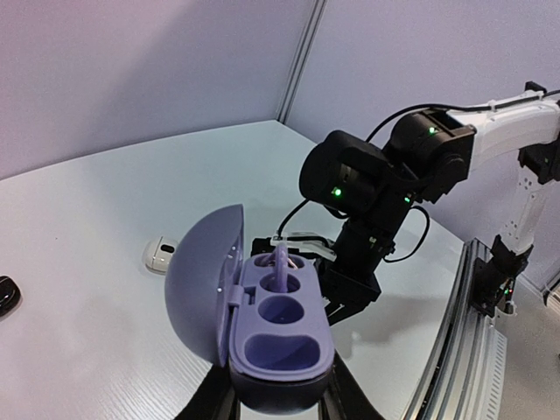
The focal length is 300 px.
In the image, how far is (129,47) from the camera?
46.6cm

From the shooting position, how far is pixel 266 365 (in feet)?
0.230

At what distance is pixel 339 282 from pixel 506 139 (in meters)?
0.245

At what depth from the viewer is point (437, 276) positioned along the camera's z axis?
0.542 meters

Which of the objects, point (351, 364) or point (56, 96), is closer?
point (351, 364)

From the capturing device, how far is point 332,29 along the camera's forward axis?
2.613 ft

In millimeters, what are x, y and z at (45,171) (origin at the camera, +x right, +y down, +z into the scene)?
(-436, -66, 440)

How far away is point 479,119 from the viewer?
256 millimetres

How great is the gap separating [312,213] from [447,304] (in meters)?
0.323

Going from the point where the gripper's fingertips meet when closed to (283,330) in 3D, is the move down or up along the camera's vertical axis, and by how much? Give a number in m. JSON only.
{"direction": "up", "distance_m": 0.021}

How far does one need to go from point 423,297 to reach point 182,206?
0.459 meters

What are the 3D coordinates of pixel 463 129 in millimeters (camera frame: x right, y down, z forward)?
(183, -76, 249)

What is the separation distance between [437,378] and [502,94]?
26.32 inches

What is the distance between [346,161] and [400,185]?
59 millimetres

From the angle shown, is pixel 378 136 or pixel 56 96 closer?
pixel 56 96

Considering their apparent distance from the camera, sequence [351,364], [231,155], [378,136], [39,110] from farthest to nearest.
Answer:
[378,136] > [231,155] > [39,110] > [351,364]

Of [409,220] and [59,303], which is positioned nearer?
[59,303]

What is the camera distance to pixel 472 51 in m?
0.579

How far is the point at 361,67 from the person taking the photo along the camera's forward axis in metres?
0.789

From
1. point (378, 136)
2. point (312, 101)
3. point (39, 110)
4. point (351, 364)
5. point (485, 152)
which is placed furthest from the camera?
point (312, 101)

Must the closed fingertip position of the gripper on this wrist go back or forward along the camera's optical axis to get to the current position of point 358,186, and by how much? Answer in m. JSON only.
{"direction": "forward", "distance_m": 0.169}

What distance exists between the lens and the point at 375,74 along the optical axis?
0.770m

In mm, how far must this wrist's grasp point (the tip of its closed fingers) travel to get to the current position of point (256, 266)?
34

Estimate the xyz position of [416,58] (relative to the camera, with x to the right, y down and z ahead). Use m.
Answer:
(0.376, -0.399, 0.679)

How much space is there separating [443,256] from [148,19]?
797 mm

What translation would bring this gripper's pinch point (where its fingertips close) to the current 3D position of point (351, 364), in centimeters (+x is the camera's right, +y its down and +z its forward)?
(9.5, 15.2, 24.9)

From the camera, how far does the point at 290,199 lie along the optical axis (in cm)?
60.2
